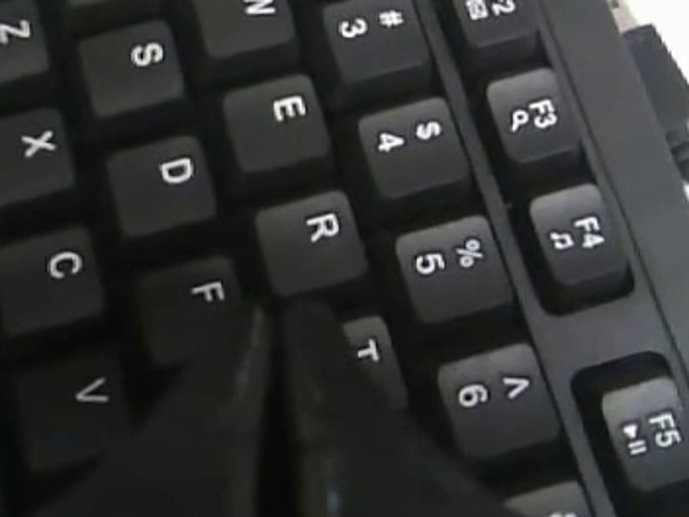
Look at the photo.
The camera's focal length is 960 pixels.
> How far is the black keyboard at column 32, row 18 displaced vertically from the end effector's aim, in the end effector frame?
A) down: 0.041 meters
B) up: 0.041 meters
B) up: 0.041 meters
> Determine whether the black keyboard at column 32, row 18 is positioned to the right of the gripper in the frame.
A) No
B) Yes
A) No
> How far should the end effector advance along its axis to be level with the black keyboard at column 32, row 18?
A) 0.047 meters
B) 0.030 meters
A) 0.047 meters
